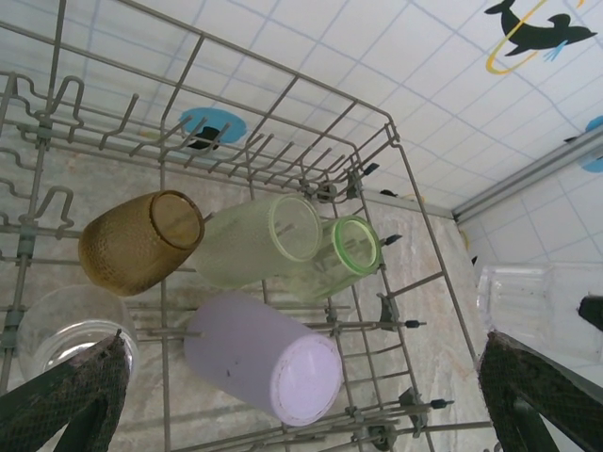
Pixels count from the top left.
In this image, the depth of the rack at (285, 154) is roughly 55.8 cm.
The direct distance between the amber cup at (143, 239) and the rack at (285, 154) works out to 33.1 cm.
The longest visible dimension of the amber cup at (143, 239) is 9.7 cm.
The amber cup at (143, 239) is approximately 6.4 cm in width.
